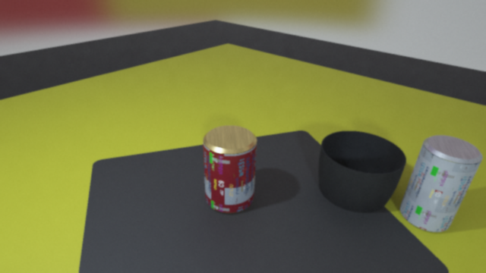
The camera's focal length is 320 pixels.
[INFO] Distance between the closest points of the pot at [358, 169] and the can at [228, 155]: 0.10 m
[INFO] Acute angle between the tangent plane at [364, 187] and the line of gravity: 2 degrees
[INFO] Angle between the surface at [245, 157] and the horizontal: 90 degrees
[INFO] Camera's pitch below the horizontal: 30 degrees
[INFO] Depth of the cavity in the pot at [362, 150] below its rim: 0.07 m
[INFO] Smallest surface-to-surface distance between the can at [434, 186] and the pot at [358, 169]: 0.01 m
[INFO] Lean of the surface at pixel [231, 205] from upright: 0 degrees
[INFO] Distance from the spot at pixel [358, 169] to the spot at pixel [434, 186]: 0.15 m
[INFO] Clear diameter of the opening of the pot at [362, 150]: 0.12 m
